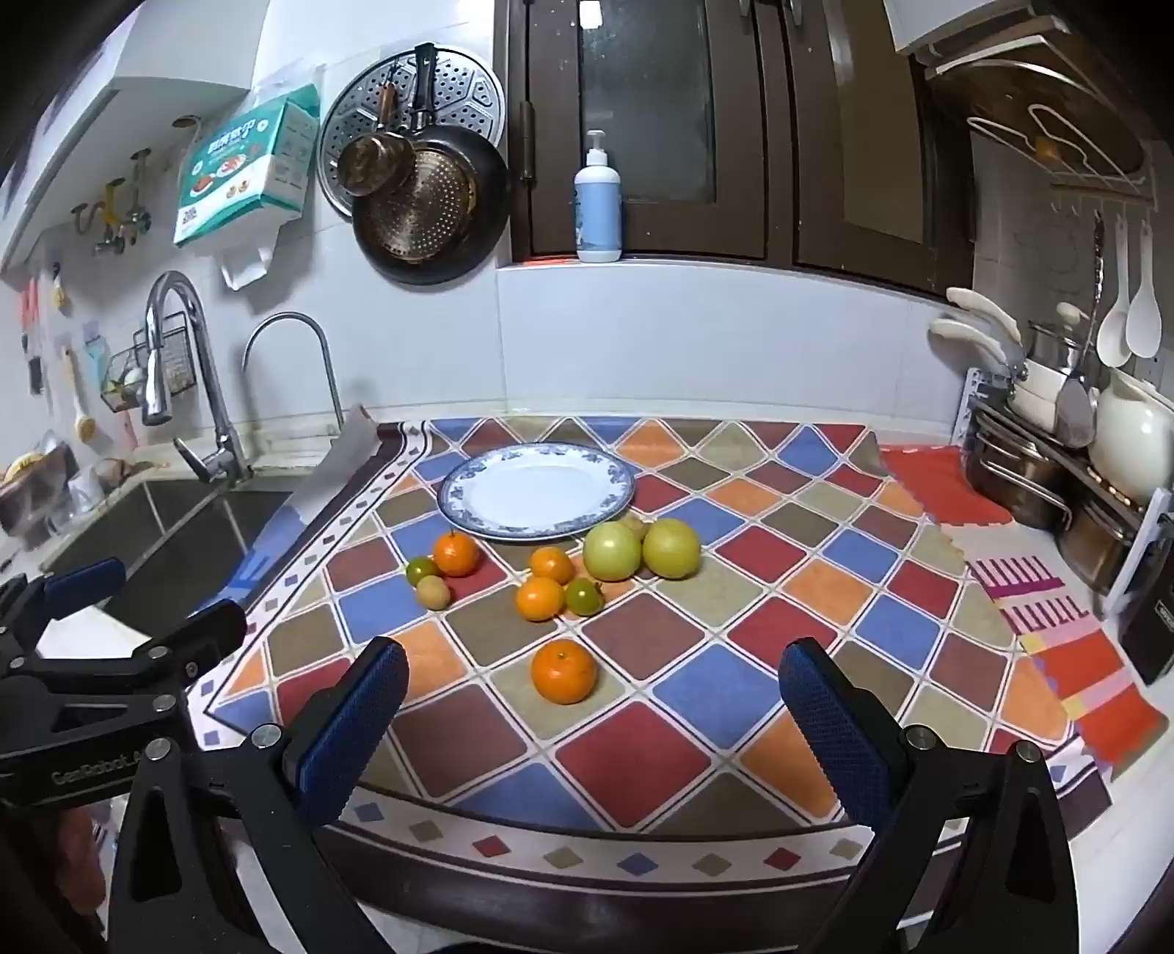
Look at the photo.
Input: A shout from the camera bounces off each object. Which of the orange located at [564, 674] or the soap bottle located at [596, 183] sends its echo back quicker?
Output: the orange
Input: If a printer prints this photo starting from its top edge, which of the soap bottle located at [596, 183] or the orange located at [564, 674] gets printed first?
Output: the soap bottle
